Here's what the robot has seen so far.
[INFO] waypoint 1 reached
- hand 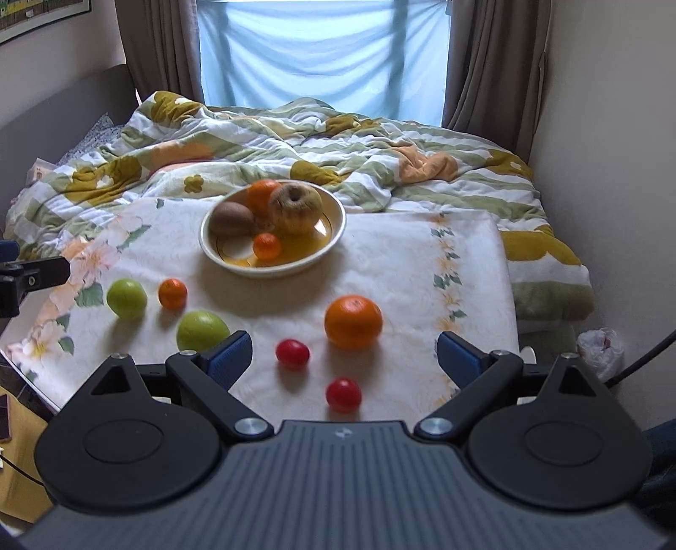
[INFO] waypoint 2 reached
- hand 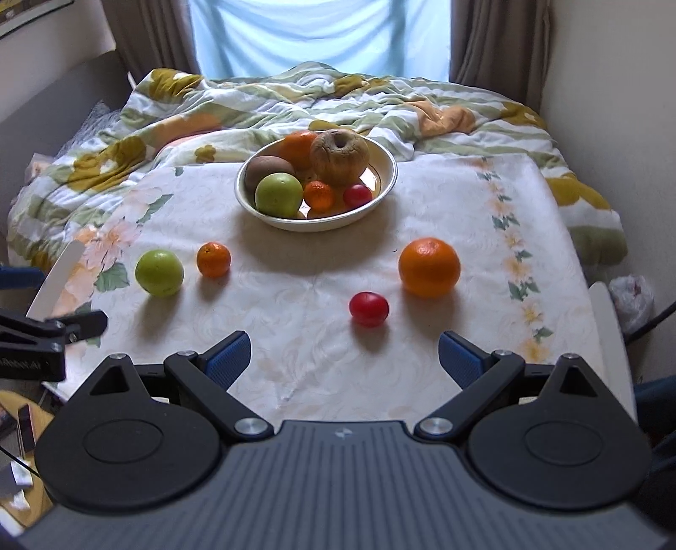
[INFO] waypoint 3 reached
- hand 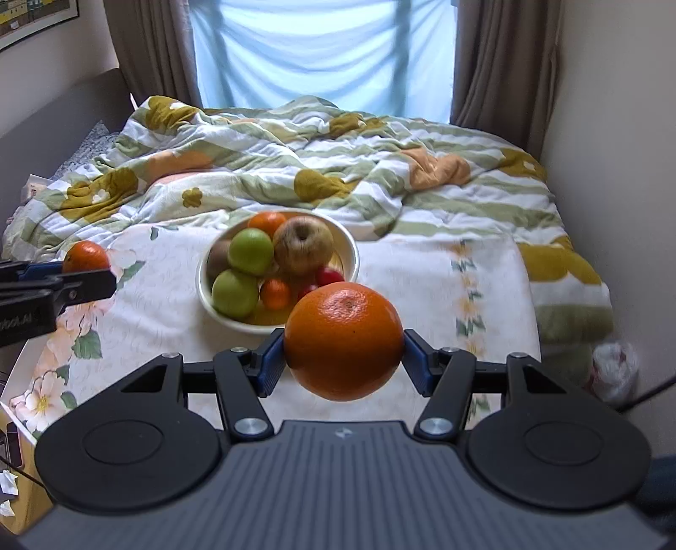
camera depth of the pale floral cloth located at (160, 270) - 0.400 meters
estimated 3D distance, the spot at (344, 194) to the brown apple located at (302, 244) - 0.439 meters
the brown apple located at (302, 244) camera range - 0.344 meters
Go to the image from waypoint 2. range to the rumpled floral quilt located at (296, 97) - 1.006 meters
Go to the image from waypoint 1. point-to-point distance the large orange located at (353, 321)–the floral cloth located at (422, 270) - 0.142 meters
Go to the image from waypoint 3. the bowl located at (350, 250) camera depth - 0.379 meters
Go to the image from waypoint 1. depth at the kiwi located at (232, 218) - 0.397 meters
